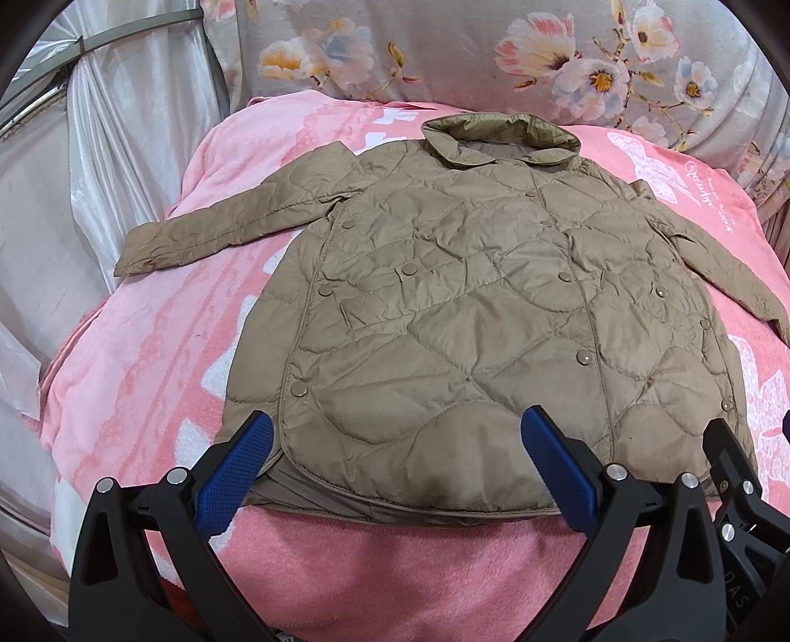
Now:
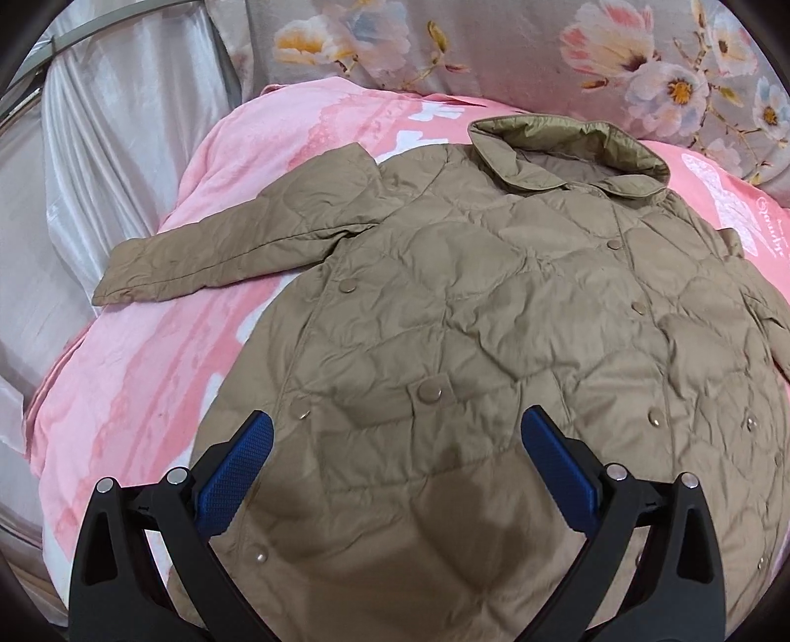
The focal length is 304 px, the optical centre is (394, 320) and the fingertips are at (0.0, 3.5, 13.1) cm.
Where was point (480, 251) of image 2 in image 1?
[433, 200]
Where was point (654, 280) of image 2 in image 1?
[562, 212]
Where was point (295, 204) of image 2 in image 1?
[300, 183]
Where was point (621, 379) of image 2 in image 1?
[532, 255]
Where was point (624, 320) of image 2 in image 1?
[531, 225]
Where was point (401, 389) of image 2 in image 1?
[391, 270]
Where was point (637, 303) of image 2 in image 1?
[545, 222]
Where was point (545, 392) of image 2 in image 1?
[481, 262]
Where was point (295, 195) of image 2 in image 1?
[299, 177]
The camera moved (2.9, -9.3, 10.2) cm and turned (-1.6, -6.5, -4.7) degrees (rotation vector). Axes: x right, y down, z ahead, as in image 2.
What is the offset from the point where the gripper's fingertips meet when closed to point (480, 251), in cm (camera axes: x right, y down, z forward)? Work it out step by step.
Same point in image 1: (433, 200)
Lens distortion: too large to triangulate
Depth by eye ~ 22.0 cm
Right of the camera ~ 6.6 cm
Down from the camera ~ -5.2 cm
Offset = (right, down, depth) - fingertips = (6.6, -5.2, 22.0) - (0.0, 3.5, 13.1) = (6.6, -8.7, 8.9) cm
Between the fingers? no
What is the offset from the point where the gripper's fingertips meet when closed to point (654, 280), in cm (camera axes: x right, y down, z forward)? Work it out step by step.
Same point in image 1: (562, 212)
Lens distortion: too large to triangulate
Depth by eye ~ 19.5 cm
Right of the camera ~ 23.2 cm
Down from the camera ~ -3.6 cm
Offset = (right, down, depth) - fingertips = (23.2, -3.6, 19.5) - (0.0, 3.5, 13.1) = (23.2, -7.1, 6.4) cm
Between the fingers? no
